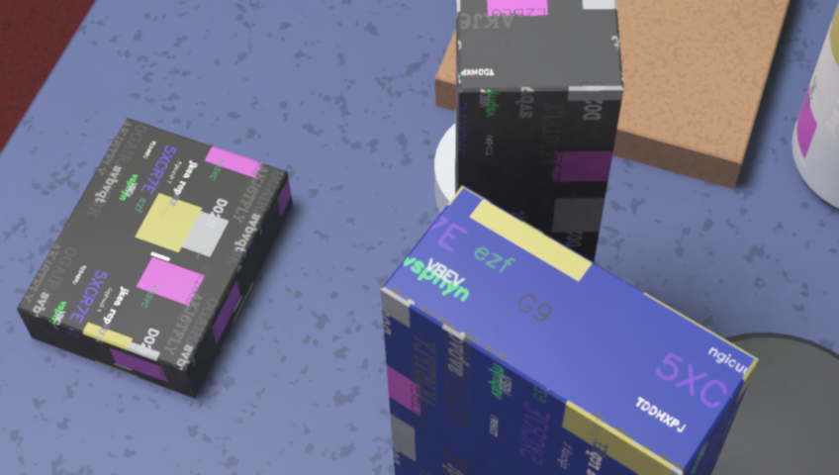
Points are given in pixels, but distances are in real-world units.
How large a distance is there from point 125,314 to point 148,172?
6.0cm

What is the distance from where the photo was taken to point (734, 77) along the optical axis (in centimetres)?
63.1

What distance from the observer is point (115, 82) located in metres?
0.66

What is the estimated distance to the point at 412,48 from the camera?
0.67 meters

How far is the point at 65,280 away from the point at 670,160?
23.6 centimetres

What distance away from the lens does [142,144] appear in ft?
2.01

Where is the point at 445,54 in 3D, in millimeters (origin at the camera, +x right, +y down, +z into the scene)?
(10, -73, 639)

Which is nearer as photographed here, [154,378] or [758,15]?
[154,378]

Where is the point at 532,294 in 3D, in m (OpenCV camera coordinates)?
(0.029, 0.015, 0.414)

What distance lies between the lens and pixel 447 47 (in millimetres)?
641

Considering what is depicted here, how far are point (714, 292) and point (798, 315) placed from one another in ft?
0.11

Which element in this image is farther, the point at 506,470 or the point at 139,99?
the point at 139,99

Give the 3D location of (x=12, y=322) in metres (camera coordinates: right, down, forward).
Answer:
(-0.154, 0.032, 0.607)

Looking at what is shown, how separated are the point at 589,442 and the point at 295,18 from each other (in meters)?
0.32

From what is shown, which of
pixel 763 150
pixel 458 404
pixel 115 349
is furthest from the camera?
pixel 763 150

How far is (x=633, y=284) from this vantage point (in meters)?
0.61

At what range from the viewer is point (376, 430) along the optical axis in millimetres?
583

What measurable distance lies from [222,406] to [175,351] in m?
0.03

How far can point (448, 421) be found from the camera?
0.46 metres

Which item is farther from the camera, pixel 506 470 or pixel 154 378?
pixel 154 378

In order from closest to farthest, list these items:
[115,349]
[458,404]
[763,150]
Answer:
[458,404], [115,349], [763,150]

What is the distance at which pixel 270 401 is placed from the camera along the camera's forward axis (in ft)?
1.93

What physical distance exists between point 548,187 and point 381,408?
0.490 feet
